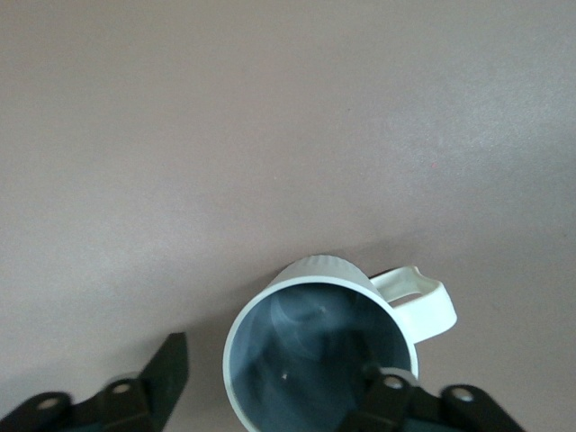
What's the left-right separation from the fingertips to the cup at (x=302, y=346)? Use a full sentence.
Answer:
Lining my fingers up with the cup at (x=302, y=346) takes a sideways move of 1.9 cm to the right.
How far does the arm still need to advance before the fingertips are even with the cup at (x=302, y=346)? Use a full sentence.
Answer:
The approach depth from the fingertips to the cup at (x=302, y=346) is about 4.1 cm.
